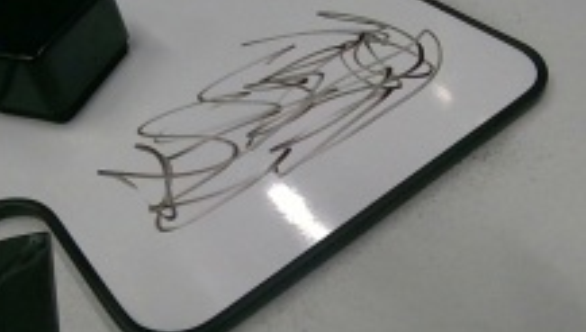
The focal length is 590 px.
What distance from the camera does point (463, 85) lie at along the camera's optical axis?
0.198 m

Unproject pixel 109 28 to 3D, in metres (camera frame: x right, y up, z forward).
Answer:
(-0.066, 0.049, 0.213)

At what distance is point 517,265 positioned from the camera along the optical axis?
0.155 meters

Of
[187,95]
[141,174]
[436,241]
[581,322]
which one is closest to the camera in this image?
[581,322]

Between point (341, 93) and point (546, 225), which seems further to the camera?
point (341, 93)

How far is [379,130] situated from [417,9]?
6.7cm

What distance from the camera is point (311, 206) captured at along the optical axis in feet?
0.556

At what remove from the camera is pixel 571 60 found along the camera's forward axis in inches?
8.19

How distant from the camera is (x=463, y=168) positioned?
0.179m

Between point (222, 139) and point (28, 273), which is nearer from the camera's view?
point (28, 273)

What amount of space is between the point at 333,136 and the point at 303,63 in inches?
1.53

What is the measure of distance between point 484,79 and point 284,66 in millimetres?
69

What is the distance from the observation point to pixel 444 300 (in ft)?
0.492

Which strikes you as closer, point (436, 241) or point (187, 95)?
point (436, 241)

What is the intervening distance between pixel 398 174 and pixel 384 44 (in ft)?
0.206

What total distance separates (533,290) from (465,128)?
56 mm

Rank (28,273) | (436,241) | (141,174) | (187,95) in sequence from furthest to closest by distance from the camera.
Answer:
(187,95) → (141,174) → (436,241) → (28,273)

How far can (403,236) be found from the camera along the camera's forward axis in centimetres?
16.5

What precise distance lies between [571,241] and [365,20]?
113 millimetres

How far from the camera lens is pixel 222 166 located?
7.23 inches

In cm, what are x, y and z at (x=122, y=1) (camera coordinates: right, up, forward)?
(-7.4, 7.1, 25.6)

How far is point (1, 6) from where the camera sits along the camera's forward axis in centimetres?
20.4

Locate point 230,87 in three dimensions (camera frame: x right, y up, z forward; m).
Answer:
(-0.022, 0.027, 0.209)
